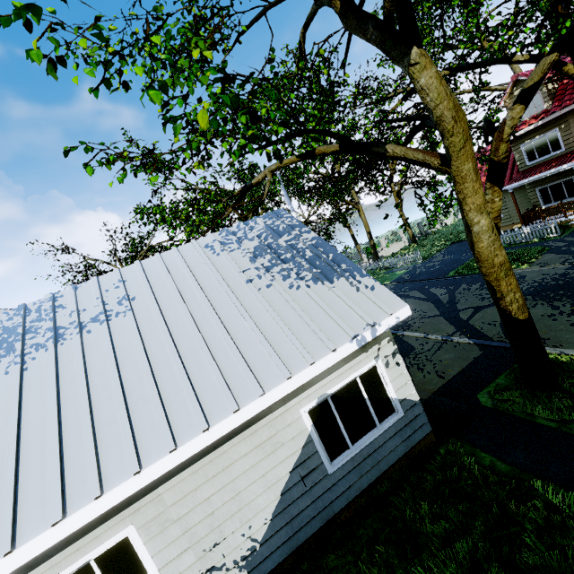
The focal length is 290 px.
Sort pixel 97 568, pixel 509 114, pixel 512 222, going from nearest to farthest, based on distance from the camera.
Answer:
pixel 97 568 → pixel 509 114 → pixel 512 222

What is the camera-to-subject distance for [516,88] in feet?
58.3

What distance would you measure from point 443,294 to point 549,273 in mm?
4363

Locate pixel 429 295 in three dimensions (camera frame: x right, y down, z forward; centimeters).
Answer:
(813, 49, 1641)

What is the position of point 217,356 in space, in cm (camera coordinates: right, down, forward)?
(-125, 125, 516)

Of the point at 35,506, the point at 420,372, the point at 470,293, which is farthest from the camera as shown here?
the point at 470,293

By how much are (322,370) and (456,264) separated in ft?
61.7

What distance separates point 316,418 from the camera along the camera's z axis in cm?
546

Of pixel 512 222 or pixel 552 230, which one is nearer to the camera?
pixel 552 230

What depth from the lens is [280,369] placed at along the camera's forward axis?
4.86m

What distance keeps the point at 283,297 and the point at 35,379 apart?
4691mm

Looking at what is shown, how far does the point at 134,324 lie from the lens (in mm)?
5746

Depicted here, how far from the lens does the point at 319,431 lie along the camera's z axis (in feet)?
18.0

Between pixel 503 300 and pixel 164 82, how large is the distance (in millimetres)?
7108

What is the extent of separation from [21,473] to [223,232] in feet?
19.7

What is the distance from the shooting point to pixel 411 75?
566 cm

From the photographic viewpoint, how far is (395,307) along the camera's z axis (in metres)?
5.72

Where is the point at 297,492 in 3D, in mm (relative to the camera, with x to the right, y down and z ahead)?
(186, 3718, 5184)

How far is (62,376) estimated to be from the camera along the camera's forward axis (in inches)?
199

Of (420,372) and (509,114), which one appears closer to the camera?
(509,114)

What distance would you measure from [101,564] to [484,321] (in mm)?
12533

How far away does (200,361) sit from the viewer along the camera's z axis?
5105 millimetres
